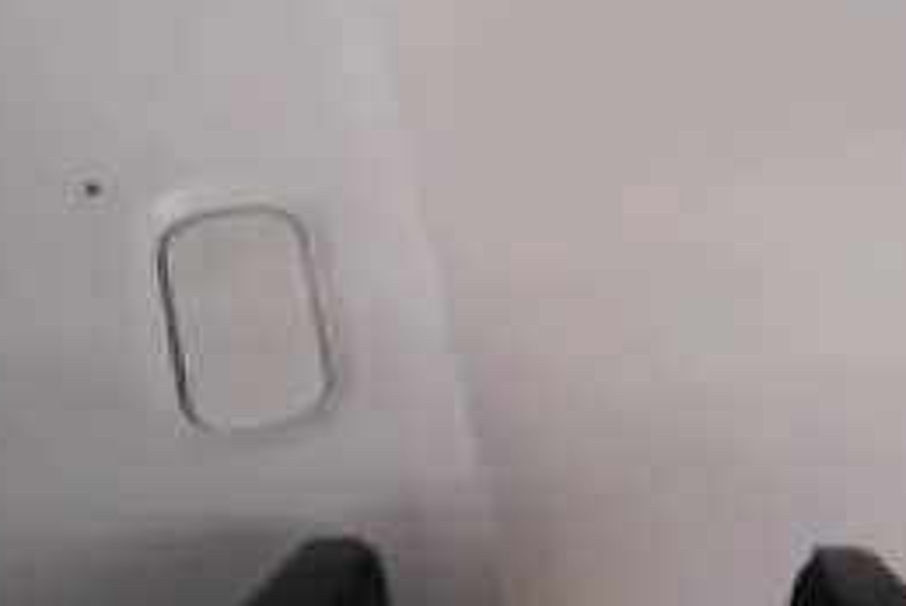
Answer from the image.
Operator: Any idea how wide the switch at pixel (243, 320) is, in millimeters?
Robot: 12 mm
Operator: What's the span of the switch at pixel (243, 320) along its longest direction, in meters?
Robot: 0.018 m
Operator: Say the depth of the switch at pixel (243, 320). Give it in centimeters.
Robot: 13.5 cm
